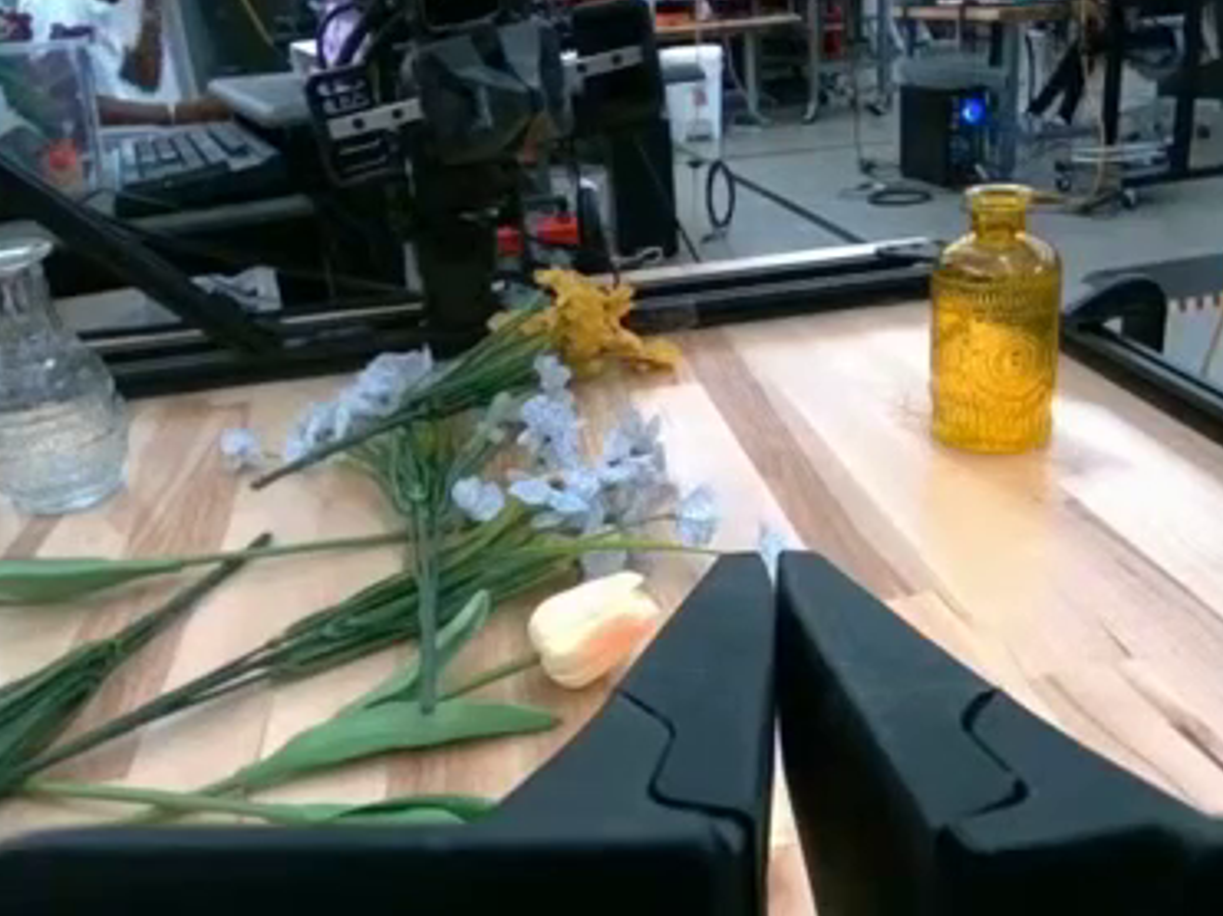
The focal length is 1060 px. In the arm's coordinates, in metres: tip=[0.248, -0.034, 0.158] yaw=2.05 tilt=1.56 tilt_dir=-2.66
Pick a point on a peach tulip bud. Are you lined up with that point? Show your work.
Peach tulip bud: pixel (595, 617)
Going straight down, the gripper lands: below the image
Error right in the image ≈ -0.047 m
Error up in the image ≈ 0.231 m
Image right, in the arm's axes = (cos(yaw), sin(yaw)) = (cos(2.05), sin(2.05)) = (-0.461, 0.887)
Image up, in the arm's axes = (-sin(yaw), cos(yaw)) = (-0.887, -0.461)
Move = error right × image right + error up × image up = -0.047 × (-0.461, 0.887) + 0.231 × (-0.887, -0.461) = (-0.183, -0.148) m
Goal = tip + move = (0.248, -0.034) + (-0.183, -0.148) = (0.065, -0.182) m
Distance to move = √((-0.183)² + (-0.148)²) = 0.235 m
Lined up (within 0.02 m)? 0.235 ≥ 0.02, so no
